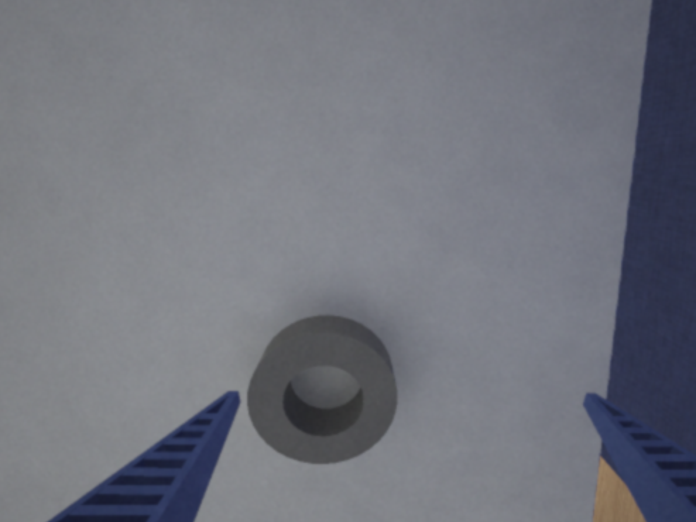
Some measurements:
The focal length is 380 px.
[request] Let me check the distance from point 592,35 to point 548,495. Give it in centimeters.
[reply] approx 21.3 centimeters
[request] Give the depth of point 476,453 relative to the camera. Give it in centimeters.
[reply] Maybe 17.8 centimeters.
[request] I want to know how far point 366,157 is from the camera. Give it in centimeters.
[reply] Around 14.8 centimeters.
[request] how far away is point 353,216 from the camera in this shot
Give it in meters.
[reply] That's 0.153 meters.
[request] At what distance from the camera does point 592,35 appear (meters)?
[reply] About 0.136 meters.
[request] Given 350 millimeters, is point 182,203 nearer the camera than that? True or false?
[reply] true
